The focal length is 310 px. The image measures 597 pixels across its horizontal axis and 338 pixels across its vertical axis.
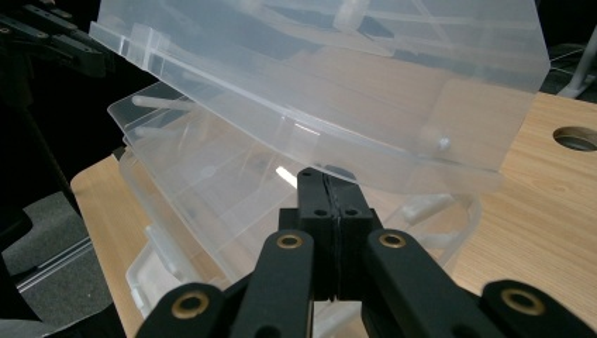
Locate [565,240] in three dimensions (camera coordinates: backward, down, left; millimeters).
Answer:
(-282, 66, -248)

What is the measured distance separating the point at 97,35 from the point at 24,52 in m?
0.06

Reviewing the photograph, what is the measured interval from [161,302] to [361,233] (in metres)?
0.05

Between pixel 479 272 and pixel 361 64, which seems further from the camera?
pixel 479 272

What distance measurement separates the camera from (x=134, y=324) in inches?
11.86

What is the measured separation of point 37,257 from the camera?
129.6 cm

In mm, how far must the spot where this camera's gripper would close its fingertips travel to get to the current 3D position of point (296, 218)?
28

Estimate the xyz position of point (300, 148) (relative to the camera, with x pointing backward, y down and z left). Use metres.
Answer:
(-0.105, -0.007, -0.001)

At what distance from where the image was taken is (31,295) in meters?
1.13

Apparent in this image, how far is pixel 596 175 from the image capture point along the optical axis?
327 mm

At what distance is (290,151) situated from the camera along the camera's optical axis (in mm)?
107

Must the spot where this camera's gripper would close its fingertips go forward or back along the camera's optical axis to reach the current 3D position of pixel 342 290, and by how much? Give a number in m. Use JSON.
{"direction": "back", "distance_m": 0.031}

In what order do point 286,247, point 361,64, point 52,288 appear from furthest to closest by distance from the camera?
1. point 52,288
2. point 361,64
3. point 286,247

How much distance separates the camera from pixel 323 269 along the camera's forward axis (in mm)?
81

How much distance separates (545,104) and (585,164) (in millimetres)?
122

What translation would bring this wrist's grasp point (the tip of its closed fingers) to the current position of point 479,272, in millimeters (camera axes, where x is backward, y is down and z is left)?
(-163, 87, -155)

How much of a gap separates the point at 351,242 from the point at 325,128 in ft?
0.12

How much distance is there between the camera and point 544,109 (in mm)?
419

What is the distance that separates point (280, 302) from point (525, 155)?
1.372 feet

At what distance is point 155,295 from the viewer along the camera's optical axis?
9.71 inches

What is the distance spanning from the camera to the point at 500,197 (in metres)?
0.33

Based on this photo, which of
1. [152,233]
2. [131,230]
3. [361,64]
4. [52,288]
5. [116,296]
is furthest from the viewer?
[52,288]

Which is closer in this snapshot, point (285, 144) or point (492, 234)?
point (285, 144)

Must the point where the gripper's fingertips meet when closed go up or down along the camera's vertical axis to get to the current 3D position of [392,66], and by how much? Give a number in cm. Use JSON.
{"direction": "up", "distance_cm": 3.7}

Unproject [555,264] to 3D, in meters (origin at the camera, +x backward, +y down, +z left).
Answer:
(-0.268, 0.084, -0.227)

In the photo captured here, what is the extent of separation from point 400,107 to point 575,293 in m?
0.28
